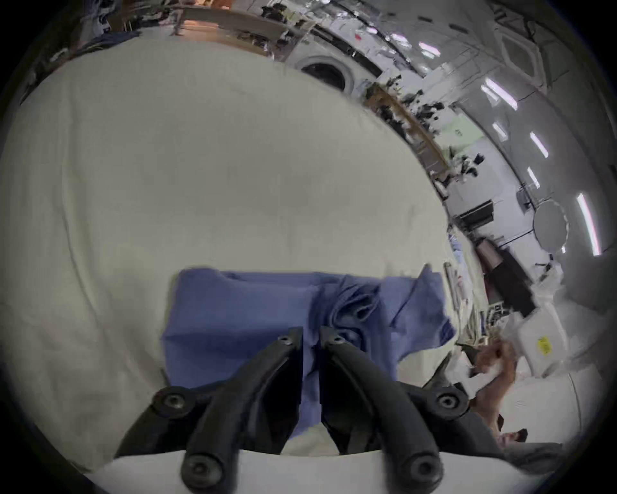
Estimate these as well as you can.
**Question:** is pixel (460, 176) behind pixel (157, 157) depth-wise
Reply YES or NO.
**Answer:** YES.

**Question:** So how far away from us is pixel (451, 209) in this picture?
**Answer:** ~12ft.

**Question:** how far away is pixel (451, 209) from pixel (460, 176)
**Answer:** ~4ft.

